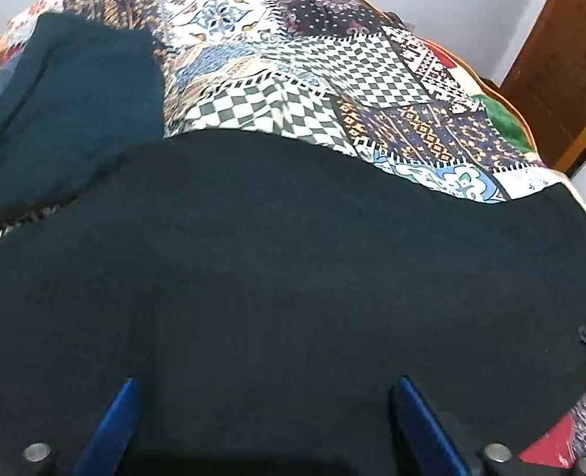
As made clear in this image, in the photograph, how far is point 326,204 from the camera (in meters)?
0.19

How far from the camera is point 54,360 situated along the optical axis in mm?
113

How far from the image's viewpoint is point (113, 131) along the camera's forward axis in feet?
0.95

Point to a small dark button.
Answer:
(585, 336)

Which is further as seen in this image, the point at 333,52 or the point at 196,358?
the point at 333,52

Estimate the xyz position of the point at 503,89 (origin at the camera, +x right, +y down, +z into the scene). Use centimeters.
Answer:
(137.8, -101.0, 190.2)

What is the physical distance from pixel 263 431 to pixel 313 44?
1.790 feet

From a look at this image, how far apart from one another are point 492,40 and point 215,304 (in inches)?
95.13

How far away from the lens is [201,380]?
0.11 metres

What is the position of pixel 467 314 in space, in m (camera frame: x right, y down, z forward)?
(0.084, 0.034, 0.154)

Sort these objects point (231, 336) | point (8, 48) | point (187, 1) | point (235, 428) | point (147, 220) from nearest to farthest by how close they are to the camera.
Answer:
point (235, 428), point (231, 336), point (147, 220), point (8, 48), point (187, 1)

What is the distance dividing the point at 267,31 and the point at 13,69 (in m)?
0.40

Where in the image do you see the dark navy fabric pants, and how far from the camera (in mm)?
(267,269), 152 mm

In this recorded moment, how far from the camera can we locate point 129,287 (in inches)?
5.43

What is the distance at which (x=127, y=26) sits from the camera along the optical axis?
0.48 meters

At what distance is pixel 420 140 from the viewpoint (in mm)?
411

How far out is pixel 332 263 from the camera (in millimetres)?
162

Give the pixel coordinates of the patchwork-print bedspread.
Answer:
(325, 65)

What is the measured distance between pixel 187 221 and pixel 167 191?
0.097 ft

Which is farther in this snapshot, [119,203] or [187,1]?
[187,1]
